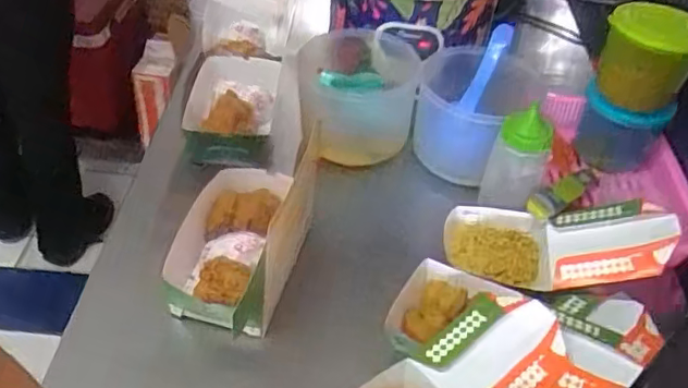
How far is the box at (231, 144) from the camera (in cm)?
89.8
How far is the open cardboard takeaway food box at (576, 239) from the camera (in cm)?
72.5
